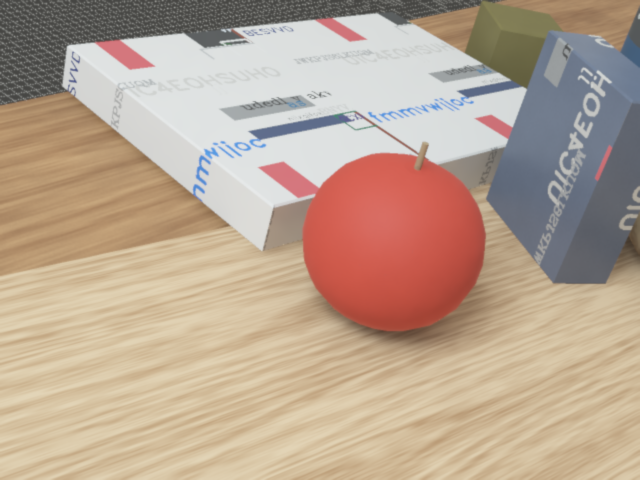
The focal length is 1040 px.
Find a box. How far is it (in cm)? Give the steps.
Position in the image: (573, 160)
Opposite edges: (540, 265), (619, 53)
Size in pixels = sqrt((619 - 540)^2 + (265 - 53)^2) = 226 px
True size: about 9.6 cm
Depth = focal length * true size / size in pixels = 1040 * 9.6 / 226 = 44.2 cm
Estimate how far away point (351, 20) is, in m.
0.595
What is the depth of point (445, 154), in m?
0.474
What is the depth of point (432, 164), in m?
0.372
